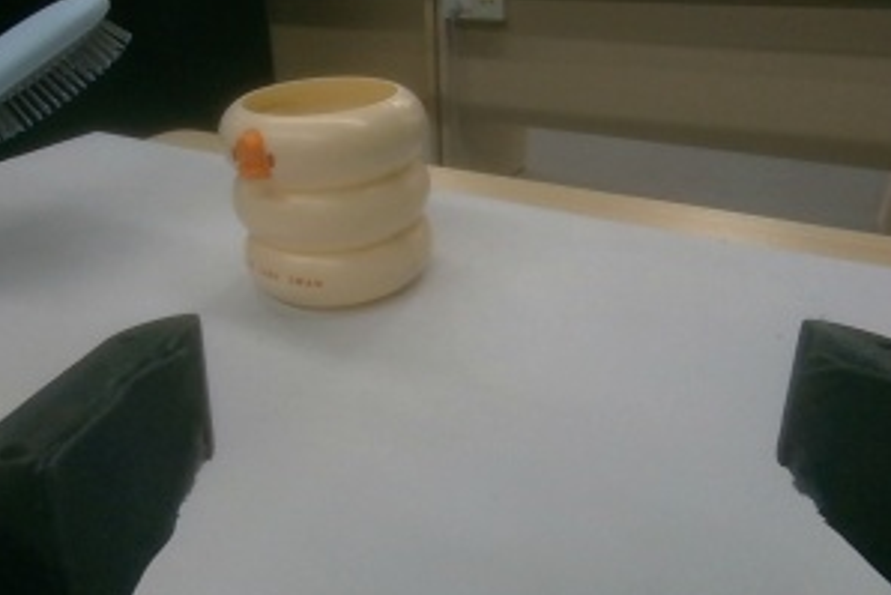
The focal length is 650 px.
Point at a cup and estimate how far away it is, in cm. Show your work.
Pixel: (333, 192)
Endpoints: (234, 200), (427, 185)
Apparent span = √((427 − 234)² + (200 − 185)²) = 194 px
Real span ≈ 9.6 cm
Depth = focal length × real span ÷ apparent span = 650 × 9.6 ÷ 194 = 32.2 cm
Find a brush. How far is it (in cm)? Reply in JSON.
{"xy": [10, 67], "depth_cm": 35.4}
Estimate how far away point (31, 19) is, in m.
0.367
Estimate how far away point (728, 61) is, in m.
1.491
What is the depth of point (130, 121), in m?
1.074
